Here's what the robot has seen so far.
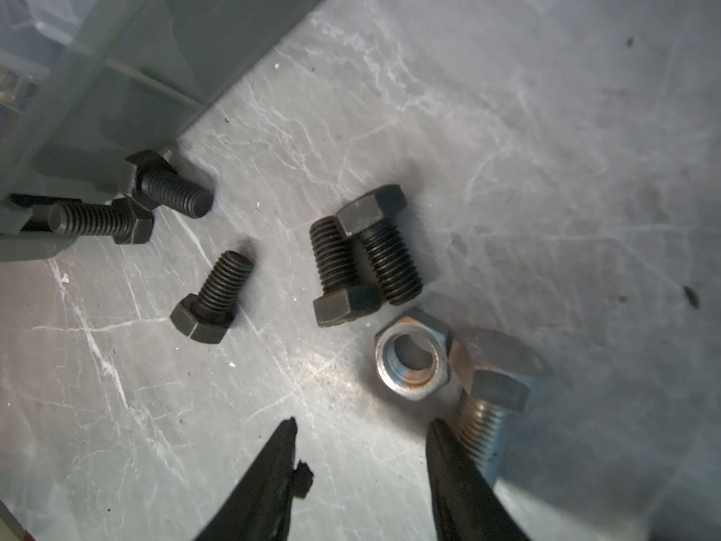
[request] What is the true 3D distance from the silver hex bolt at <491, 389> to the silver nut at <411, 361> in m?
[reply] Roughly 0.035 metres in a straight line.
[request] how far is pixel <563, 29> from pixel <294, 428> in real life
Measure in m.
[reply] Looks like 0.135 metres.
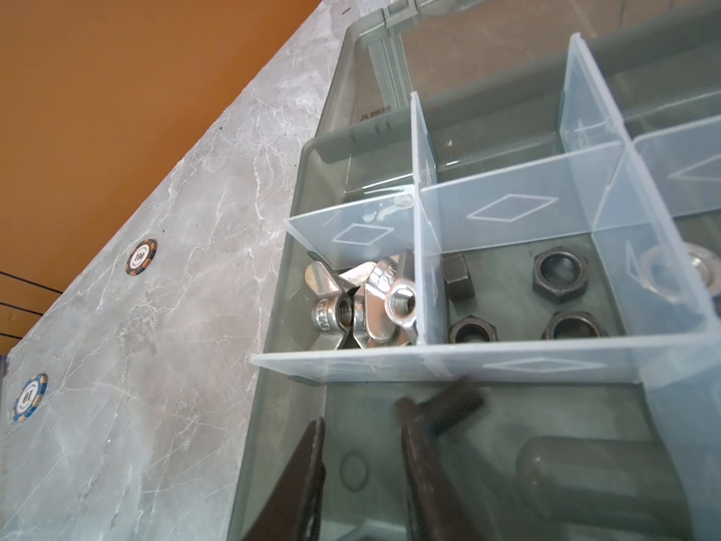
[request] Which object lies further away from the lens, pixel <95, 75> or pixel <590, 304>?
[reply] That's pixel <95, 75>.
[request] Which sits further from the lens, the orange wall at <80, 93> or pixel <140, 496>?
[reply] The orange wall at <80, 93> is further.
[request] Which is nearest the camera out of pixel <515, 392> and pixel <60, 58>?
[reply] Pretty sure it's pixel <515, 392>.
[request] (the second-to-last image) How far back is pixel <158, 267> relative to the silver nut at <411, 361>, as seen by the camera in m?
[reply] Roughly 0.046 metres.
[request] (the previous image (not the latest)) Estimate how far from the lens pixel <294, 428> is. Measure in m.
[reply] 0.094 metres.
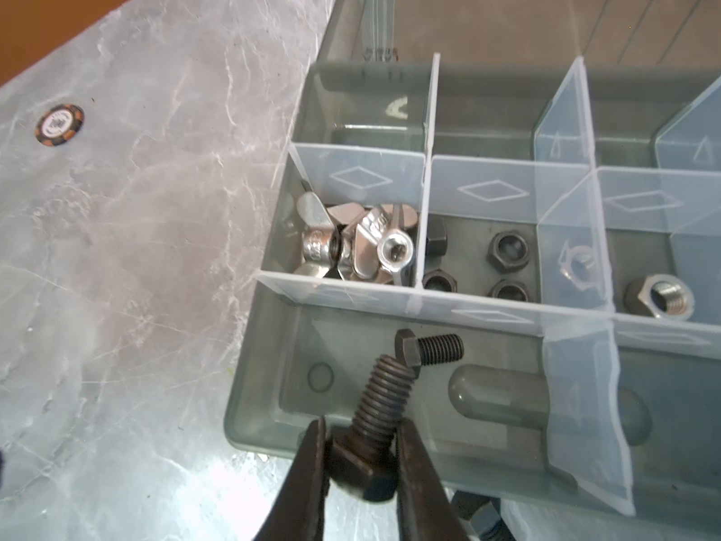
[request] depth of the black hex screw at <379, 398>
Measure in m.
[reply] Around 0.089 metres.
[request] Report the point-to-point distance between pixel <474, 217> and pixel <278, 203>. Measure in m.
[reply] My estimate is 0.117 metres.
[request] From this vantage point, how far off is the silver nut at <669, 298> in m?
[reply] Estimated at 0.159 metres.
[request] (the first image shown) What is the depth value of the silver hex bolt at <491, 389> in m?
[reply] That's 0.078 metres.
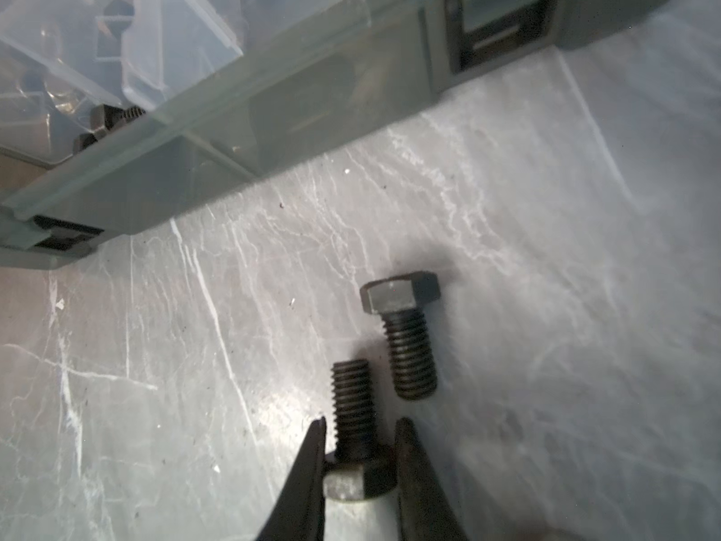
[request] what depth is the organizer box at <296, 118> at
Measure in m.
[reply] Somewhere near 0.094 metres.
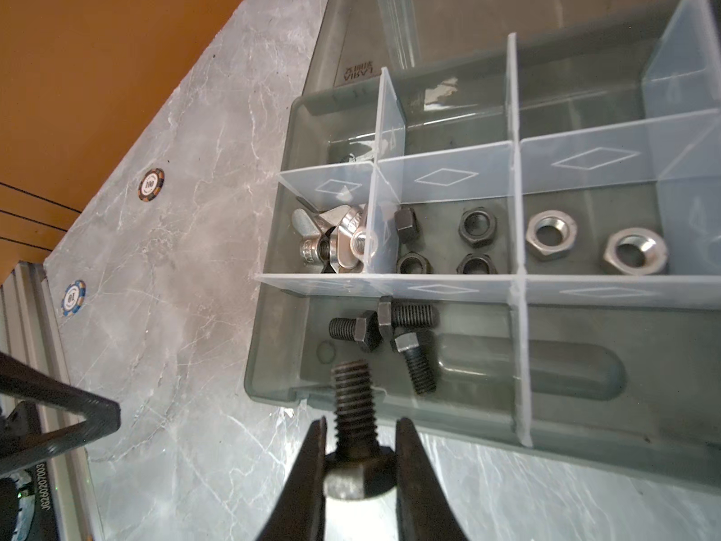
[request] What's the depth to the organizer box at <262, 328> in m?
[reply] I'd say 0.192 metres.
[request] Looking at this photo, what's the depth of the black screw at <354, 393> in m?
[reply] The black screw at <354, 393> sits about 0.093 metres away.
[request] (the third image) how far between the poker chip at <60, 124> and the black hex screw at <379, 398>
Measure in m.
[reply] Looks like 0.345 metres.
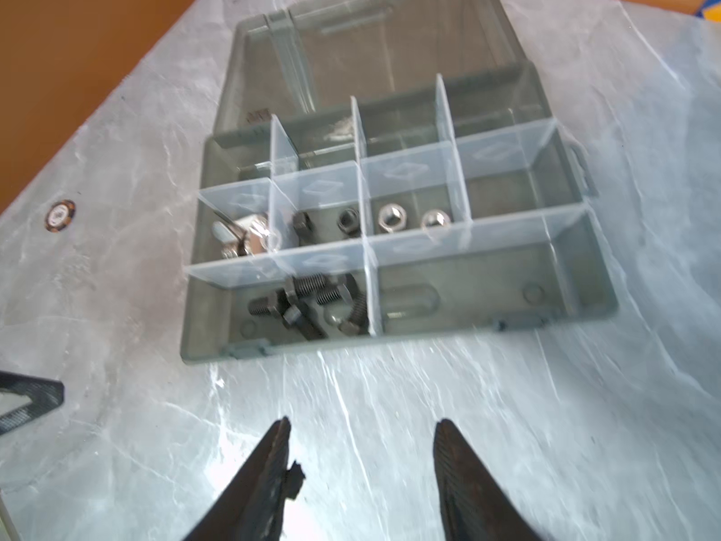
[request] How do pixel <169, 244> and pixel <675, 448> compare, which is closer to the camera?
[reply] Pixel <675, 448> is closest.
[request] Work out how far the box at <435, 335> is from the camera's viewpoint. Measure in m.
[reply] About 0.226 metres.
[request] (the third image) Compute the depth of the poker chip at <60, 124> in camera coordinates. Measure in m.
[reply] Close to 0.256 metres.
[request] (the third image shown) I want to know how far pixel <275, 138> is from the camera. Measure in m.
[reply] Depth: 0.229 metres.
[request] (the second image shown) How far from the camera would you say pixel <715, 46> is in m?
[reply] The depth is 0.129 metres.
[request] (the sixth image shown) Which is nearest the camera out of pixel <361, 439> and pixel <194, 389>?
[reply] Pixel <361, 439>, it seems.
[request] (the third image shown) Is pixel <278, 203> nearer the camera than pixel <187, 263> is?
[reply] Yes
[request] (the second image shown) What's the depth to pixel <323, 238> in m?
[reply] Its depth is about 0.161 metres.
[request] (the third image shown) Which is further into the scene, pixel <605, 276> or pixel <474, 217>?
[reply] Probably pixel <474, 217>.
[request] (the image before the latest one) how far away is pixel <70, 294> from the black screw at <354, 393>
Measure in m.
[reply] That's roughly 0.443 metres.
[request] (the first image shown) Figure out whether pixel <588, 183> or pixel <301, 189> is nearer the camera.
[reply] Pixel <588, 183> is closer to the camera.
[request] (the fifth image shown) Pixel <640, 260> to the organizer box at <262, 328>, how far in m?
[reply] Somewhere around 0.214 metres.
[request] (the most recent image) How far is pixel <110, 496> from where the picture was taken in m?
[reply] Somewhere near 0.260 metres.
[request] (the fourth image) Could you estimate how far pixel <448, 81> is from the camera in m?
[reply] About 0.094 metres.
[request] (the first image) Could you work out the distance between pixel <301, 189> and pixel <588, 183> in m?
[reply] Around 0.096 metres, point to point.
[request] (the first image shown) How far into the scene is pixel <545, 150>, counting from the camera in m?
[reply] 0.088 metres.
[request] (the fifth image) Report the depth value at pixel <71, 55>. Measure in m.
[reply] Approximately 0.361 metres.
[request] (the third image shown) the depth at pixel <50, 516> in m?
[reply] Pixel <50, 516> sits about 0.172 metres away.
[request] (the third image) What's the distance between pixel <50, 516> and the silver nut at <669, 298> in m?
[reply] About 0.355 metres.
